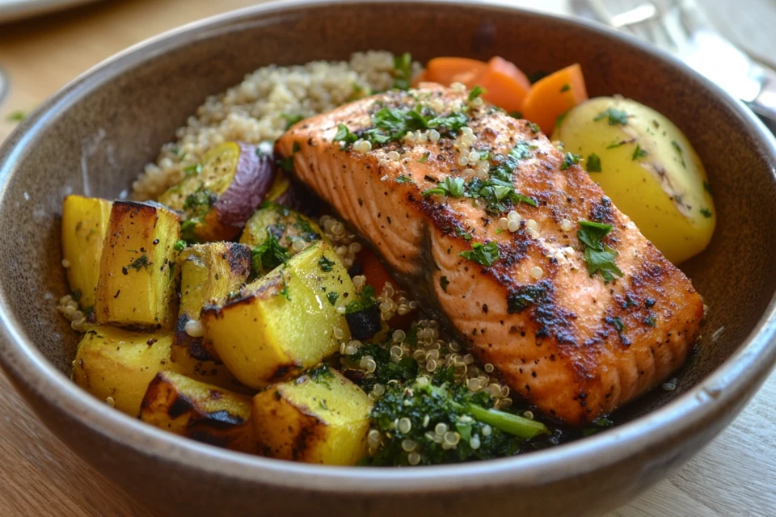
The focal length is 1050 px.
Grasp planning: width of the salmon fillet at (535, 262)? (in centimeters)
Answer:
5.5 centimeters
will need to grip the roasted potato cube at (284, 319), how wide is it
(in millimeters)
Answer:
25 millimeters
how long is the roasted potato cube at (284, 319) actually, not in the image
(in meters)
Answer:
0.038 meters
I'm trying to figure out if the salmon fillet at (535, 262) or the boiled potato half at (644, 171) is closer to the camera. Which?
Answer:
the salmon fillet
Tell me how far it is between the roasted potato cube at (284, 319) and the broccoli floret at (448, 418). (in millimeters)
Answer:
47 millimeters
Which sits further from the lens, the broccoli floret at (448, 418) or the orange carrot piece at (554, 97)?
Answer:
the orange carrot piece
